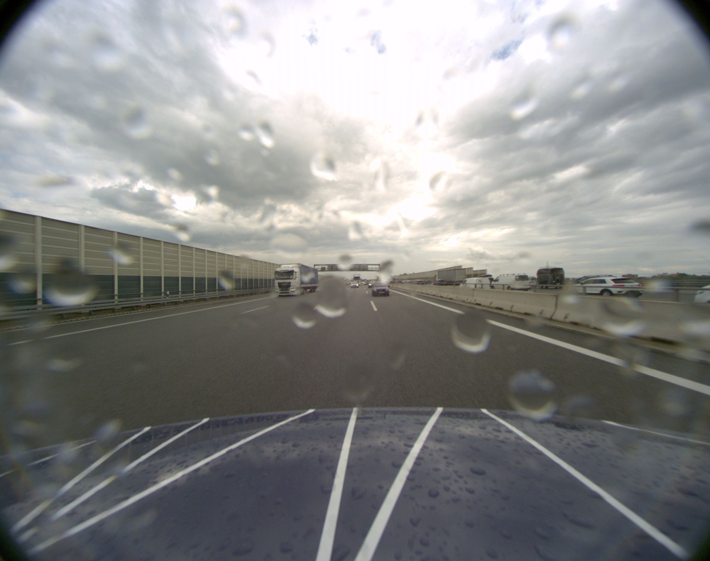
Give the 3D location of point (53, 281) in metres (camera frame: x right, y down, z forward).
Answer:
(-16.71, -0.12, 13.73)

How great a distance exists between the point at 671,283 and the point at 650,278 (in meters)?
3.58

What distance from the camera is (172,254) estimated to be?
2239cm

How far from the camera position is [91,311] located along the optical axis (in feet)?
46.9

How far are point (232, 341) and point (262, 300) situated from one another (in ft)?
59.1

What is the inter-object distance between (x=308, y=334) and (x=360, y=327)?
1987 millimetres

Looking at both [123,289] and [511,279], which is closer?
[123,289]

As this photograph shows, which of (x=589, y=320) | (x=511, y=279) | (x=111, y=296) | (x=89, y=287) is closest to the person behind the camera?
(x=589, y=320)

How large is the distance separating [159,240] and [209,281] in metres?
7.77

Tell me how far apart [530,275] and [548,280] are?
848cm

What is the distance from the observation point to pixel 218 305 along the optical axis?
2064 cm

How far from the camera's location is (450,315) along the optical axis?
10867mm

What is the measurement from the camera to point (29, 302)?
1272 cm

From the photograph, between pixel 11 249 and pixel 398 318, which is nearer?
pixel 398 318

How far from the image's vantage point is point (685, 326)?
15.5 feet

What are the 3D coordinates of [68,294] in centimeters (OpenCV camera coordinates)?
(-1670, 67, 1445)

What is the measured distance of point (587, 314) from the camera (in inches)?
267

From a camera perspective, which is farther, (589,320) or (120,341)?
(120,341)

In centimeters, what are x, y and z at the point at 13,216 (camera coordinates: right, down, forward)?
(-1676, -327, 1220)

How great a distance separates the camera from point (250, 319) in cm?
1167

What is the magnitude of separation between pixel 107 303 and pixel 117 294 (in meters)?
2.13

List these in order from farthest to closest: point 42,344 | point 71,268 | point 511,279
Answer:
point 511,279 > point 71,268 > point 42,344

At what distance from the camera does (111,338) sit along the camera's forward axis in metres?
8.49
